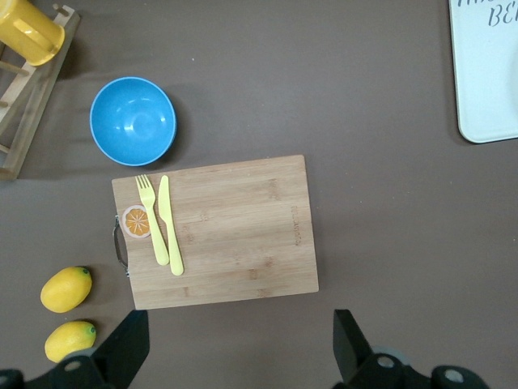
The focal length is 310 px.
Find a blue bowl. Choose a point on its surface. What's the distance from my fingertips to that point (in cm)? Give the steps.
Where the fingertips would meet: at (241, 316), depth ≈ 16.4 cm
Blue bowl: at (132, 113), depth ≈ 51.3 cm
Ahead = object depth - fingertip depth = 51.3 - 16.4 = 34.9 cm
Right of the fingertips ≈ -20.2 cm
Down from the fingertips ≈ -20.2 cm
Straight-line distance = √(ahead² + right² + down²) = √(34.9² + (-20.2)² + (-20.2)²) = 45.1 cm
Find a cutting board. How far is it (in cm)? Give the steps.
Location: (241, 214)
Edge pixels: (125, 245), (311, 223)
Size in pixels = √((311 - 125)² + (245 - 223)²) = 187 px
Physical size ≈ 32.2 cm
Depth = focal length × physical size / size in pixels = 310 × 32.2 / 187 = 53.4 cm
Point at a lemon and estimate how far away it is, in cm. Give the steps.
Location: (65, 291)
Edge pixels: (54, 275), (80, 302)
Size in pixels = √((80 - 54)² + (302 - 275)²) = 37 px
Physical size ≈ 6.2 cm
Depth = focal length × physical size / size in pixels = 310 × 6.2 / 37 = 51.9 cm
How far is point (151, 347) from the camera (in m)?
0.579
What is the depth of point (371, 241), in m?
0.541
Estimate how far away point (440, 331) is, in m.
0.555
